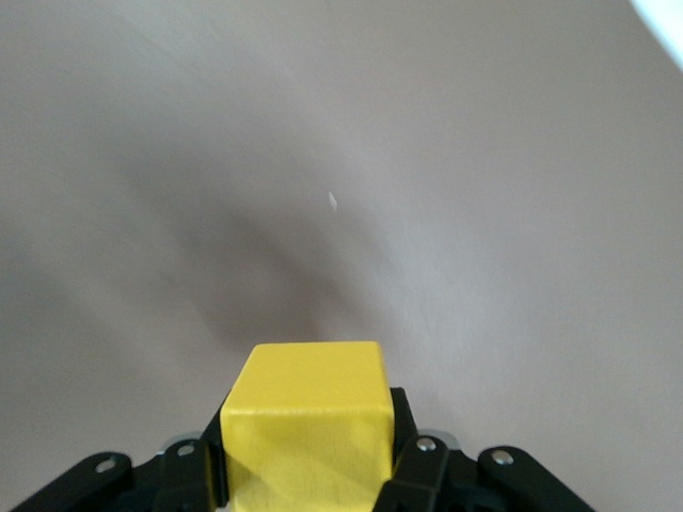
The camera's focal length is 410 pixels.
Tell me the distance between the camera and the cube @ x=306, y=428. (in centimeters)
11.8 cm.
Now find how far point x=411, y=200 is from point x=510, y=251. (in centimeters)
6.7 cm.
Give an estimate of the distance between point x=67, y=411 and the cube @ x=306, y=428. (in centimeters)
20.8 cm.
Please give distance of point x=641, y=100 from point x=623, y=262. (in centimeters)
9.7 cm.
